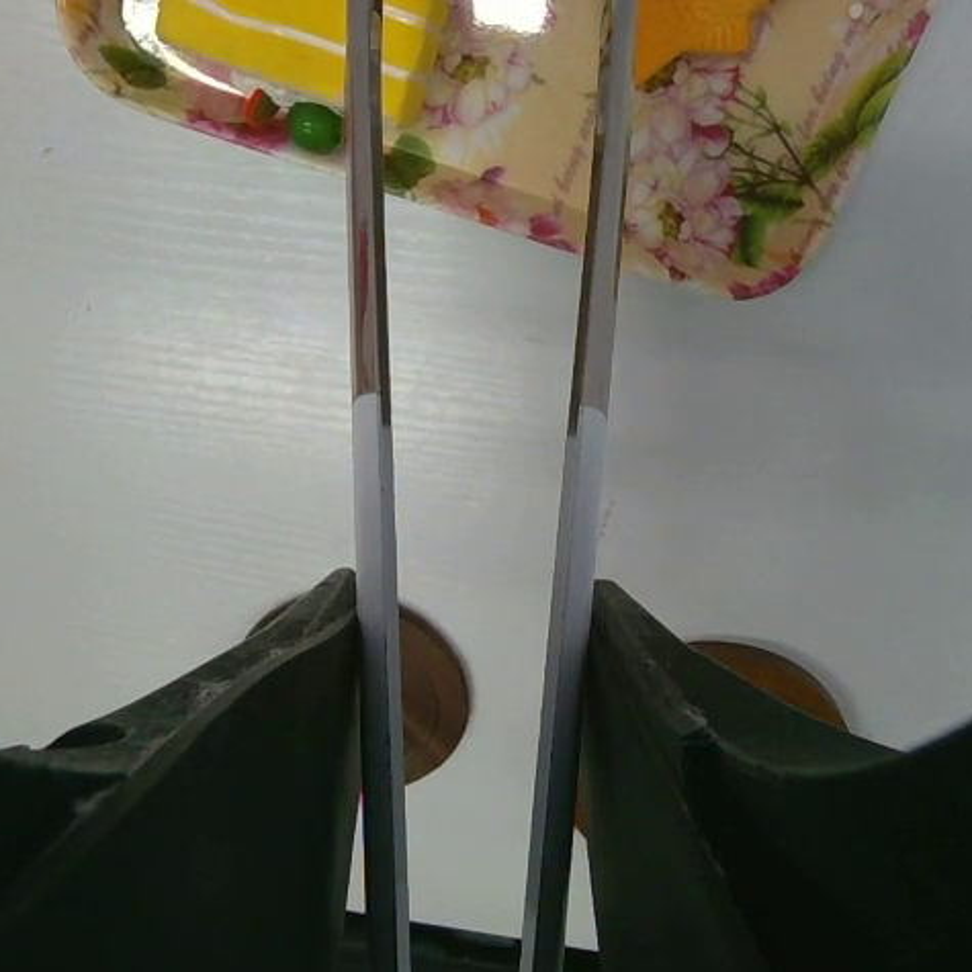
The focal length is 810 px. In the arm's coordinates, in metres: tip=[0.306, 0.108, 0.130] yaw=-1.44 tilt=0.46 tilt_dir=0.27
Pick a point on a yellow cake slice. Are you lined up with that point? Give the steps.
Yellow cake slice: pixel (289, 41)
Spot straight below the gripper: (503, 395)
Error right in the picture: about -0.053 m
Error up in the picture: about 0.098 m
Picture right, in the arm's axes = (cos(yaw), sin(yaw)) = (cos(-1.44), sin(-1.44)) = (0.130, -0.991)
Picture up, in the arm's axes = (-sin(yaw), cos(yaw)) = (0.991, 0.130)
Move = error right * picture right + error up * picture up = -0.053 * (0.130, -0.991) + 0.098 * (0.991, 0.130) = (0.090, 0.065) m
New position = tip + move = (0.306, 0.108) + (0.090, 0.065) = (0.396, 0.173) m
Length of the move = sqrt(0.090^2 + 0.065^2) = 0.111 m
Lined up (within 0.02 m)? 0.111 >= 0.02, so no
